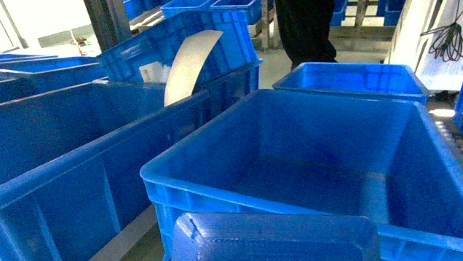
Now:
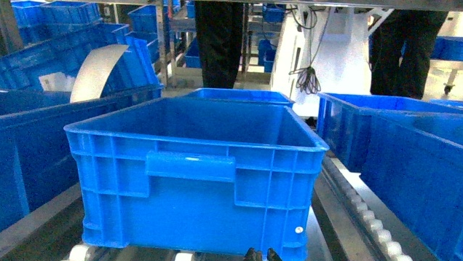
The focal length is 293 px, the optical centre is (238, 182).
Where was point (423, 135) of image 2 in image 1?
out of view
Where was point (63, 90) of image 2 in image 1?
[160, 81]
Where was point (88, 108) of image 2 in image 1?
[179, 110]
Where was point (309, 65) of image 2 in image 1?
[454, 22]
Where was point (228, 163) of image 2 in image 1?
hidden
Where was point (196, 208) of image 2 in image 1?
out of view
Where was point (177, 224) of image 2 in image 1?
out of view
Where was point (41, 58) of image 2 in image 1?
[141, 49]
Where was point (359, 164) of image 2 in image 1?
out of view
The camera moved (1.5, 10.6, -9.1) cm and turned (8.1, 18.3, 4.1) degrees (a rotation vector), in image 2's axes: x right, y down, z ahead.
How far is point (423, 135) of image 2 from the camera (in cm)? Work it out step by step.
Same point in image 1: out of view, so can't triangulate
Depth by eye ~ 47.0 cm
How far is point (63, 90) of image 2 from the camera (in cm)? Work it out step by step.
Same point in image 1: (160, 81)
Lens distortion: small
With the camera's turn undone = (160, 81) rotated by (-8.1, -18.3, -4.1) degrees = (45, 124)
Parallax in y = 124 - 90 = 34 px
Pixels from centre = 124 - 182 = -58 px
Depth = (focal length * move down - pixels from centre * move ahead) / parallax = (293 * 10.6 - (-58) * (-9.1)) / 34 = (3105.8 - 527.8) / 34 = 2578 / 34 = 75.8 cm
